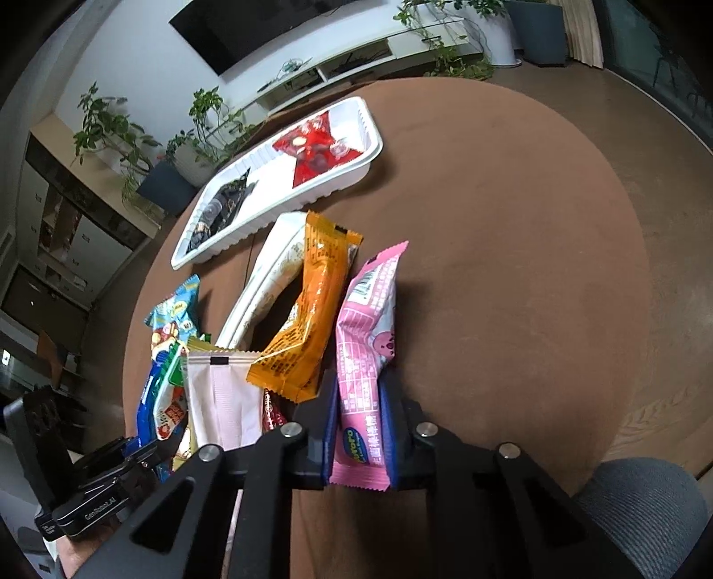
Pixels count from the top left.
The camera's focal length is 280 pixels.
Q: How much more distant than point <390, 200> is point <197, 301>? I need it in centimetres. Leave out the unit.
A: 4.2
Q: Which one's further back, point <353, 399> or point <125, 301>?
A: point <125, 301>
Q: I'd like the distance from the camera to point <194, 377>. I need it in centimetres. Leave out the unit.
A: 11.9
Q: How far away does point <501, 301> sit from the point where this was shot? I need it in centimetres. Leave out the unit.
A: 13.2
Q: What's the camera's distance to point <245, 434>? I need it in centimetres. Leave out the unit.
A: 12.3
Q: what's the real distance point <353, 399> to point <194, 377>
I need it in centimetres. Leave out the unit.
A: 8.5
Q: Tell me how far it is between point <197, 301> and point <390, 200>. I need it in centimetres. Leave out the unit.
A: 19.7
